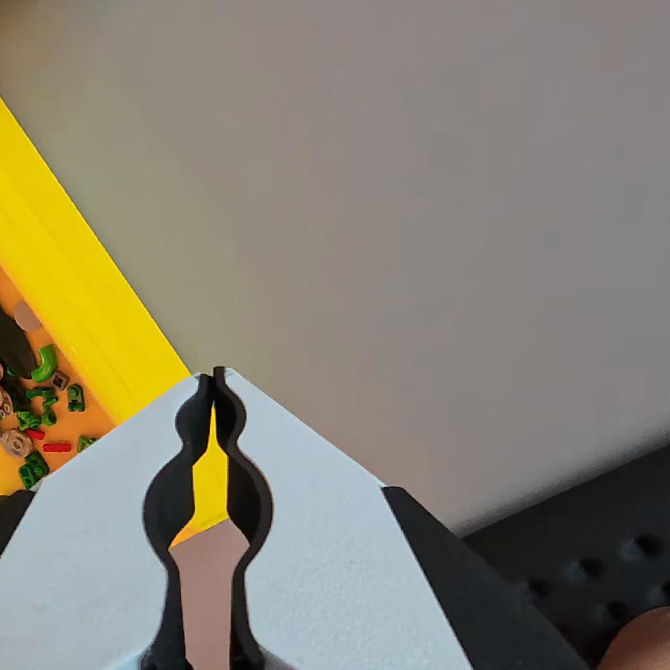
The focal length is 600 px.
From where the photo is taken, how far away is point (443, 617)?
74mm

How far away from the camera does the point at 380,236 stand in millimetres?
267

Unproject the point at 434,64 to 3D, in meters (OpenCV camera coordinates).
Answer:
(0.032, -0.098, 0.255)

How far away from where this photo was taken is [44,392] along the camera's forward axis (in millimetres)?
285

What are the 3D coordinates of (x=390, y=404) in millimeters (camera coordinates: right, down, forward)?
(22, 33, 277)

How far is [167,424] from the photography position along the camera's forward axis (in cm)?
10.7

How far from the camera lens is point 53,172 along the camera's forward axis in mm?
275

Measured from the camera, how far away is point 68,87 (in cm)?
26.8

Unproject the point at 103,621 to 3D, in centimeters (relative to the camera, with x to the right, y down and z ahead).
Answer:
(-2.8, 3.5, 6.5)

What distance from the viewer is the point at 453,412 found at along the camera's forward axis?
0.902 feet

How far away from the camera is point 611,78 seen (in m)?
0.251

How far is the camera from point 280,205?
0.268 m

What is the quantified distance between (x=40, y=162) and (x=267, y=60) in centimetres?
10.8
